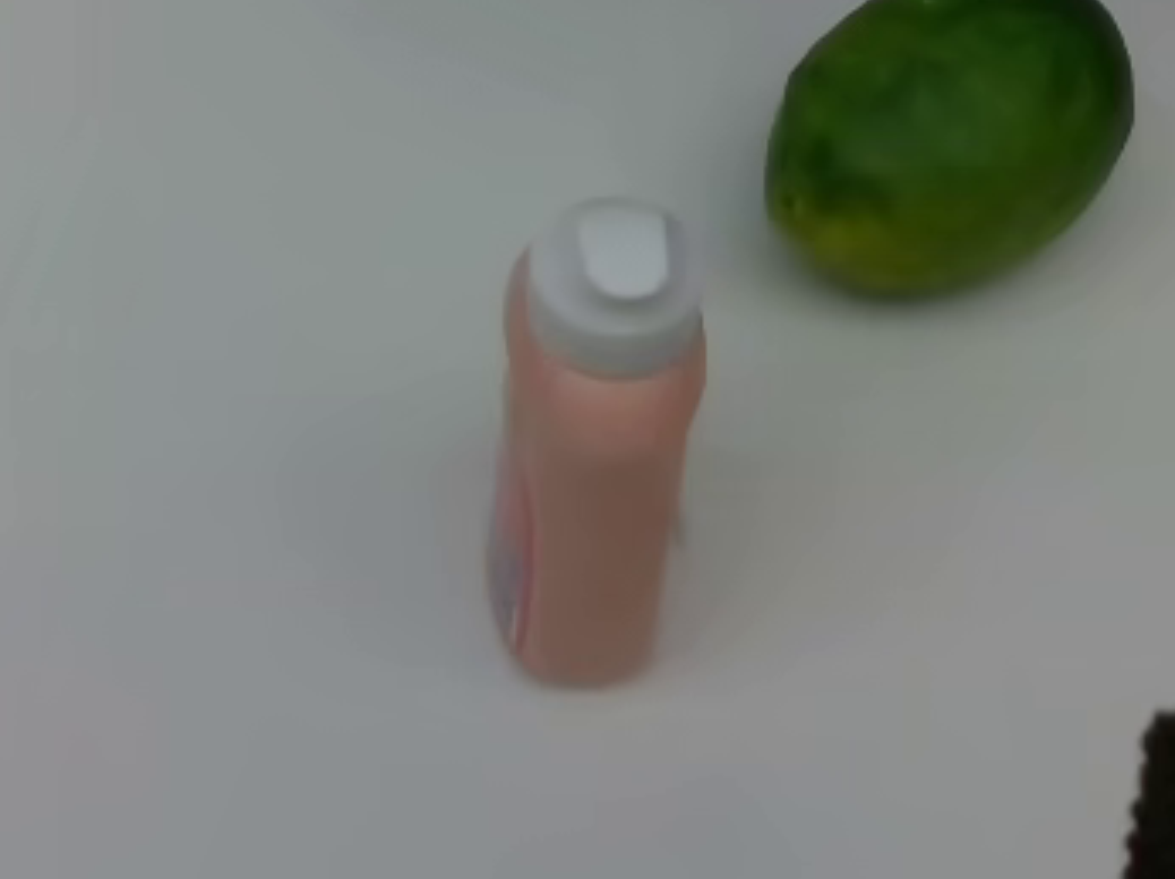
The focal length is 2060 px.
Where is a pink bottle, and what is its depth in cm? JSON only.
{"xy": [609, 290], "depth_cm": 31.5}
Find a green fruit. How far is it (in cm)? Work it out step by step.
Location: (949, 130)
Edges: (800, 248), (1102, 6)
Apparent size = √((1102 - 800)² + (248 - 6)²) = 387 px
Physical size ≈ 7.8 cm
Depth = focal length · physical size / apparent size = 2060 · 7.8 / 387 = 41.5 cm
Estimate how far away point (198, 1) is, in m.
0.514
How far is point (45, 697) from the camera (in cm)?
39.7
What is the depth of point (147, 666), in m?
0.401
